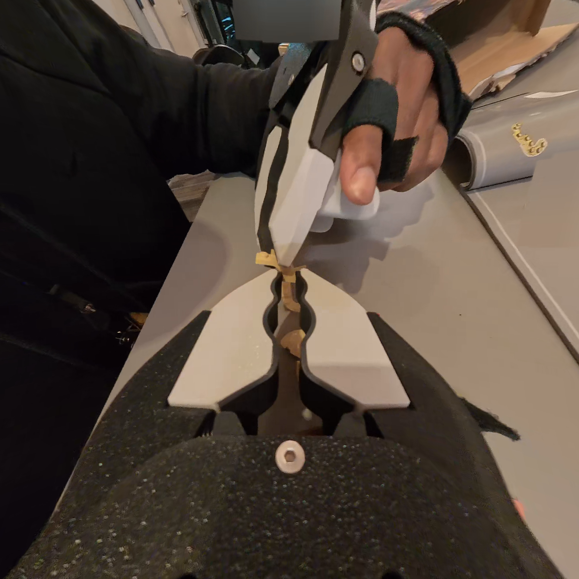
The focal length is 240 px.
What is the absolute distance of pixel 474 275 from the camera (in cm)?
17.7

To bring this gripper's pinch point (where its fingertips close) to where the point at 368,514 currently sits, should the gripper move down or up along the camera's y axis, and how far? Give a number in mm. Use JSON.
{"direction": "down", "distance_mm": 49}

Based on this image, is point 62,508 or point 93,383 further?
point 93,383

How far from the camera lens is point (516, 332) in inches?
5.87

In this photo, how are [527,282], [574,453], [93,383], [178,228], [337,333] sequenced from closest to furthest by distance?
[337,333], [574,453], [527,282], [93,383], [178,228]

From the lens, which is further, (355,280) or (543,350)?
(355,280)

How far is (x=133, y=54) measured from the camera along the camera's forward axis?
10.08 inches

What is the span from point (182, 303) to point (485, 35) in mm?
621

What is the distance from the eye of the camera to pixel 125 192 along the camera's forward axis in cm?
23.8

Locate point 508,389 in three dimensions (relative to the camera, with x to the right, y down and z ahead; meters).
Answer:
(0.121, 0.055, 0.135)

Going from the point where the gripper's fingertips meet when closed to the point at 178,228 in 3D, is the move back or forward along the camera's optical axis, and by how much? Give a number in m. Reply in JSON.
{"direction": "forward", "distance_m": 0.162}

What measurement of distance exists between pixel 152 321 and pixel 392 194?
27.4cm

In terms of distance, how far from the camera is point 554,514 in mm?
106

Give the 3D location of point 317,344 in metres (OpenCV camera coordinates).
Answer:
(0.009, 0.018, 0.081)

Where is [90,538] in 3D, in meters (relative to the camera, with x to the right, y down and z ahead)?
(-0.032, 0.040, 0.039)

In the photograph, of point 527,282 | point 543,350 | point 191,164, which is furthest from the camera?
point 191,164

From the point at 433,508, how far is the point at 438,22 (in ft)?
2.051

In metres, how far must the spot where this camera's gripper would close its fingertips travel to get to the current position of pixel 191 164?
0.306

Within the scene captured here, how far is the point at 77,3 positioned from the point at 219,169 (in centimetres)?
19.3

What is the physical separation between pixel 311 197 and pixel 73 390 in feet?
0.717

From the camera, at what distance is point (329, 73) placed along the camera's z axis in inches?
4.09

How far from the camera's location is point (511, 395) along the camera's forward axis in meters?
0.133

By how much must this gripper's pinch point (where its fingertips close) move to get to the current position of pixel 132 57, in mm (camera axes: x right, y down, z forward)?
(-165, -235, 112)

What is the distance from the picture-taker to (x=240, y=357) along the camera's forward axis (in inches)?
2.98

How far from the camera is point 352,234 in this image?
23.4cm

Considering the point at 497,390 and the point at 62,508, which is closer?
the point at 62,508

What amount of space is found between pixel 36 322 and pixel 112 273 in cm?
6.5
